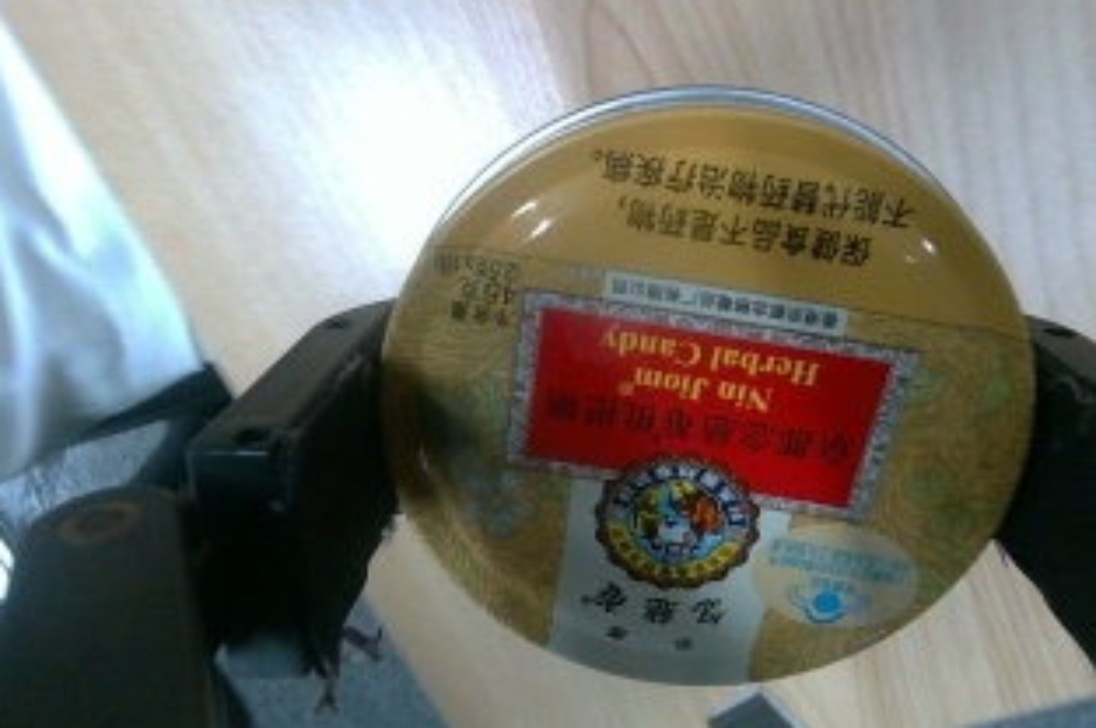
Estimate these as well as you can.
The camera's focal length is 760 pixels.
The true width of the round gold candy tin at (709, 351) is 67mm.
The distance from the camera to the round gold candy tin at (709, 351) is 76mm.
